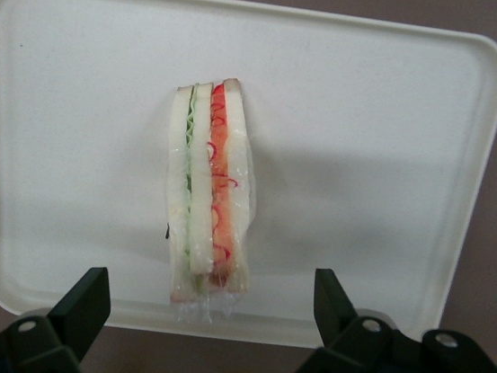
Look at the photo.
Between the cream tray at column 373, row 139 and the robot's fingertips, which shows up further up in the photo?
the cream tray at column 373, row 139
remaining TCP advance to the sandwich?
4 centimetres
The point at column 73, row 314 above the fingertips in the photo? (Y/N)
N
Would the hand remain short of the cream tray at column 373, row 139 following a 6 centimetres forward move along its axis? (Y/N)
Y
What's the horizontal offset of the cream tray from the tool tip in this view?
right by 11 centimetres
